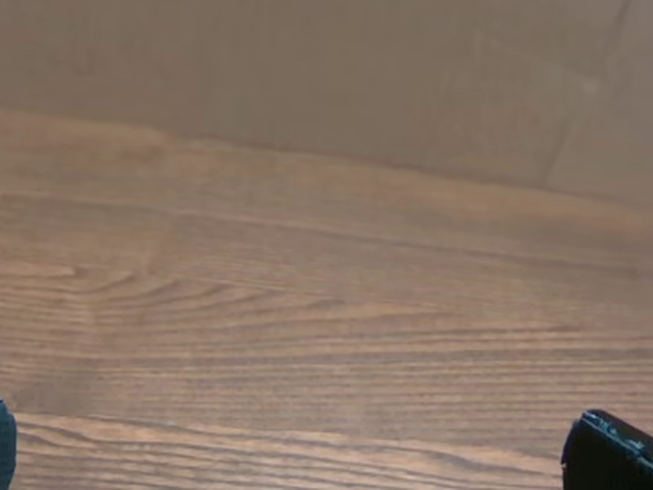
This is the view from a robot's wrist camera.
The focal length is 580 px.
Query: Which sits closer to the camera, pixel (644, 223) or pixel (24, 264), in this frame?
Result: pixel (24, 264)
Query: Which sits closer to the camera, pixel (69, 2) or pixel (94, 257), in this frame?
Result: pixel (94, 257)
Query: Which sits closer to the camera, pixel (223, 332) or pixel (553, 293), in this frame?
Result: pixel (223, 332)
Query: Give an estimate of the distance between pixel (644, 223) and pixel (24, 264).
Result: 62.4 cm
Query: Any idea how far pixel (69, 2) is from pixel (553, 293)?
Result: 49.0 cm
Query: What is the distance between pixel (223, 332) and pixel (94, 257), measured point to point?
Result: 11.1 cm
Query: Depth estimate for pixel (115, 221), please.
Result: 43.4 cm
